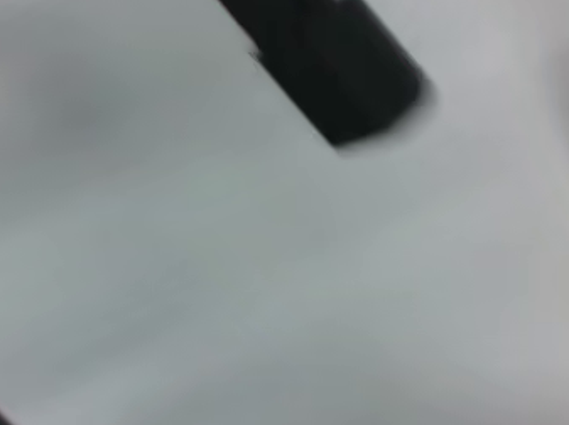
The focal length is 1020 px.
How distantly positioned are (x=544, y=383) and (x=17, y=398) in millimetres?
105

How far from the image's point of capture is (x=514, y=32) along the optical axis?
0.219 m

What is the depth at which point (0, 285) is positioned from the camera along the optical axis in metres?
0.209

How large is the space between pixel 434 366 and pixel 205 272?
5.0 centimetres

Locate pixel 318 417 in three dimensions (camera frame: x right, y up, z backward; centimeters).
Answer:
(0.7, -4.1, -20.3)

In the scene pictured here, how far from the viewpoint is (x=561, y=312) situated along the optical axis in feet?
0.679

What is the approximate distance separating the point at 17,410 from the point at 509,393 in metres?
0.098

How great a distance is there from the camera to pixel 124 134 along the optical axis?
216 millimetres

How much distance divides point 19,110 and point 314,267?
7.2 centimetres

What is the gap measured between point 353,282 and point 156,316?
0.041 meters

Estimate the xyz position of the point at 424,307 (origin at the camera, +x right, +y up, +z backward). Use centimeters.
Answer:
(2.8, -1.9, -20.7)

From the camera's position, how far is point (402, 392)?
204 millimetres

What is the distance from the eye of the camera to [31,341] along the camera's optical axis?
207mm

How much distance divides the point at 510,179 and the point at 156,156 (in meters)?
0.073

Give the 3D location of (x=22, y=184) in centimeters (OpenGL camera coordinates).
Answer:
(-5.5, 0.6, -21.4)

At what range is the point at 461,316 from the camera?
8.15 inches

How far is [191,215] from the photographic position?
0.212 meters

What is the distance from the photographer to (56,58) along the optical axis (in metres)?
0.220
